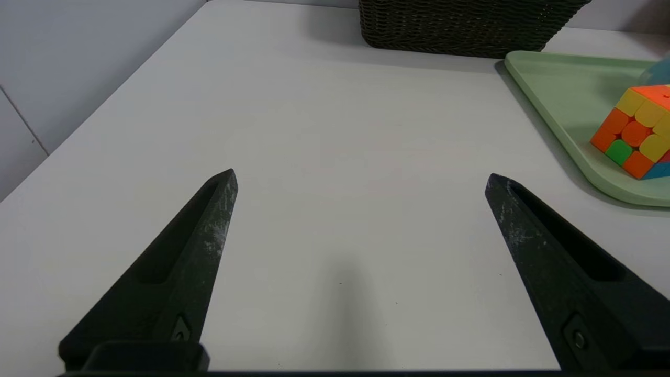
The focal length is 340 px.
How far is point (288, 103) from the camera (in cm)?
32.7
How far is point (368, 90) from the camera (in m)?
0.358
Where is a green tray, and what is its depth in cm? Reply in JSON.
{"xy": [573, 85], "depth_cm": 39.3}
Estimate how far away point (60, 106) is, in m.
0.283
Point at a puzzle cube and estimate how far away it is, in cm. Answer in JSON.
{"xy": [631, 137], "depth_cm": 27.6}
